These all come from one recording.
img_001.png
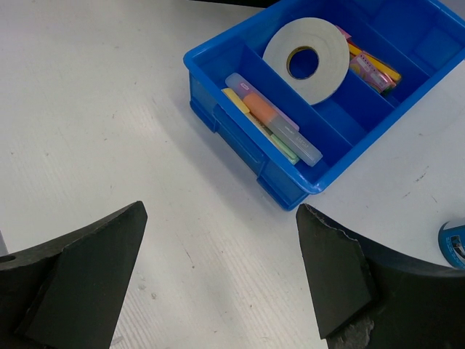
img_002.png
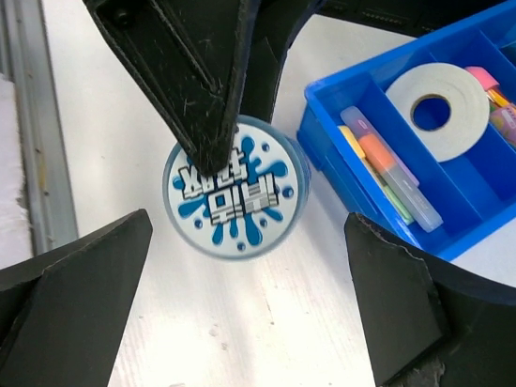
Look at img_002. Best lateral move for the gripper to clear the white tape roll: left.
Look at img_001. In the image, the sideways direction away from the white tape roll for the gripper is left.
